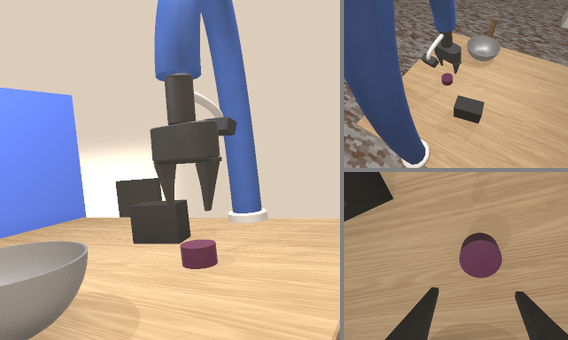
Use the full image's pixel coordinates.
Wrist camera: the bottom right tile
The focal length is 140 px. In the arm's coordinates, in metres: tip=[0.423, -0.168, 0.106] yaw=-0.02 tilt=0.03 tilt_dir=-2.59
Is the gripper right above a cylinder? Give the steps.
Cylinder: at (480, 255)
Going straight down, the gripper lands at: (475, 263)
Error right in the picture ≈ 0.005 m
Error up in the picture ≈ 0.011 m
Picture right, in the arm's axes = (cos(yaw), sin(yaw)) = (cos(-0.02), sin(-0.02)) = (1.000, -0.020)
Picture up, in the arm's axes = (-sin(yaw), cos(yaw)) = (0.020, 1.000)
Move = error right × picture right + error up × picture up = 0.005 × (1.000, -0.020) + 0.011 × (0.020, 1.000) = (0.005, 0.011) m
New position = tip + move = (0.423, -0.168) + (0.005, 0.011) = (0.428, -0.157) m
Length of the move = √(0.005² + 0.011²) = 0.012 m
Lined up (within 0.02 m)? 0.012 < 0.02, so yes
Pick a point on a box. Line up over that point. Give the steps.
Box: at (347, 184)
Going straight down, the gripper lands at: (475, 263)
Error right in the picture ≈ -0.119 m
Error up in the picture ≈ 0.091 m
Picture right, in the arm's axes = (cos(yaw), sin(yaw)) = (cos(-0.02), sin(-0.02)) = (1.000, -0.020)
Picture up, in the arm's axes = (-sin(yaw), cos(yaw)) = (0.020, 1.000)
Move = error right × picture right + error up × picture up = -0.119 × (1.000, -0.020) + 0.091 × (0.020, 1.000) = (-0.117, 0.093) m
New position = tip + move = (0.423, -0.168) + (-0.117, 0.093) = (0.306, -0.075) m
Length of the move = √((-0.117)² + 0.093²) = 0.149 m
Lined up before moving (within 0.02 m)? 0.149 ≥ 0.02, so no
